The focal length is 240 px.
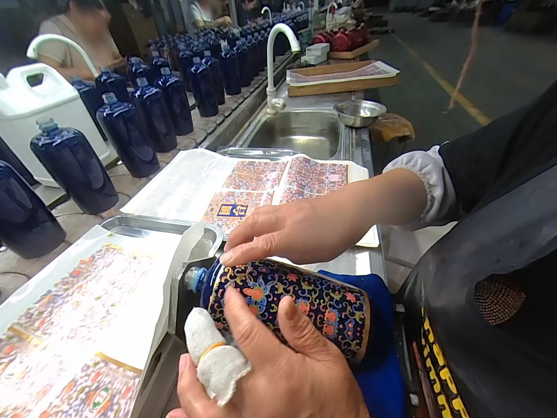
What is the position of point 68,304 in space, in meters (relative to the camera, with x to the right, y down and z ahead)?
(-0.295, 0.134, 0.336)

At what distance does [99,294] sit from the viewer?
0.34 metres

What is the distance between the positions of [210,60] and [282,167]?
723 mm

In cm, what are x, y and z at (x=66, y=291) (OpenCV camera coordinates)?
(-31.2, 12.1, 35.1)

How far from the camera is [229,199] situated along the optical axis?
0.54 meters

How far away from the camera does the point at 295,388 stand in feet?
0.51

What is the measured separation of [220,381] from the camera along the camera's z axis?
6.11 inches

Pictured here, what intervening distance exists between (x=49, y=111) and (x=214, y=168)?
38.0 centimetres

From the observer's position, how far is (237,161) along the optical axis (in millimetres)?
672

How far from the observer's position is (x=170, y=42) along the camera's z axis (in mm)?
1660

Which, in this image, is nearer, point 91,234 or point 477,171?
point 477,171

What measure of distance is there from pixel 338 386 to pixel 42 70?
2.591 ft

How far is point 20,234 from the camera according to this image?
414 mm

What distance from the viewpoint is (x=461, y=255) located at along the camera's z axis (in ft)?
0.71

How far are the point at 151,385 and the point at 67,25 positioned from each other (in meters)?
2.22

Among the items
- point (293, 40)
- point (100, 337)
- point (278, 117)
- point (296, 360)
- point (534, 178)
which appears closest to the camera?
point (296, 360)

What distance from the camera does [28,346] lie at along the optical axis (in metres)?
0.29

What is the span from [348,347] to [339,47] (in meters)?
2.05

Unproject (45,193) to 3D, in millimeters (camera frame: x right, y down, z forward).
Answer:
(-566, -38, 580)

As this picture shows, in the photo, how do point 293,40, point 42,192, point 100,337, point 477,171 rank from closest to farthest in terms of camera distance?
1. point 477,171
2. point 100,337
3. point 42,192
4. point 293,40

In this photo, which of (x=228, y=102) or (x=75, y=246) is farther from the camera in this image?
(x=228, y=102)

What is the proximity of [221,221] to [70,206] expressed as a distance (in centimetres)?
35.4

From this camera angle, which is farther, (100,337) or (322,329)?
(100,337)
